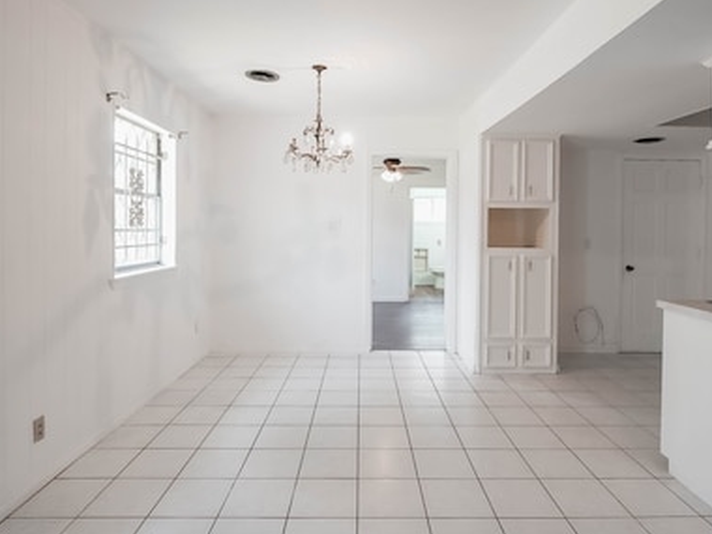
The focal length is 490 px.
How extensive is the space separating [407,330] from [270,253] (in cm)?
233

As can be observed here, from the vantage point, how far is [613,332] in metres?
5.38

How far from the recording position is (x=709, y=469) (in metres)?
2.42

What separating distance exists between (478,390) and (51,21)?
3850mm

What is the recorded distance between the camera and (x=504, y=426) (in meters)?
3.42

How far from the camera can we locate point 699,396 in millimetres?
2487

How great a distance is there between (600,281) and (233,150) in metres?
4.21

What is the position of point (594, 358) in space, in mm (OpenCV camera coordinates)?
(2523, 947, 5202)

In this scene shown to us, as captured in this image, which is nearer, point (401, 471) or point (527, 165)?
point (401, 471)

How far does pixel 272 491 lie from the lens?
258 cm

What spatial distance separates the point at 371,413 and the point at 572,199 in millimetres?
3262

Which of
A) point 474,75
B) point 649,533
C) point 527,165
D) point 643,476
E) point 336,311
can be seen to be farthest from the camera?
point 336,311

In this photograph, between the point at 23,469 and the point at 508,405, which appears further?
the point at 508,405

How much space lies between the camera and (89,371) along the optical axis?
9.90 ft

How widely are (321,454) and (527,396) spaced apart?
1.91 m

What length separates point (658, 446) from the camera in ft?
10.2

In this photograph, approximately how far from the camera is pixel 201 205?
16.2 ft

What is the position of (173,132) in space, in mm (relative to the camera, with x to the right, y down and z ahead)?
(-1521, -1142, 4084)

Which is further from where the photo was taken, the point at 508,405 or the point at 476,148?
the point at 476,148

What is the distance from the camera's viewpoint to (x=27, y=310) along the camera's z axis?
2418mm

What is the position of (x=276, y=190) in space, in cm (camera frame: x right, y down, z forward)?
(-84, -84, 522)

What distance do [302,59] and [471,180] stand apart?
84.7 inches

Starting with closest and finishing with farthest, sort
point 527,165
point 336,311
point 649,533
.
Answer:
point 649,533 < point 527,165 < point 336,311
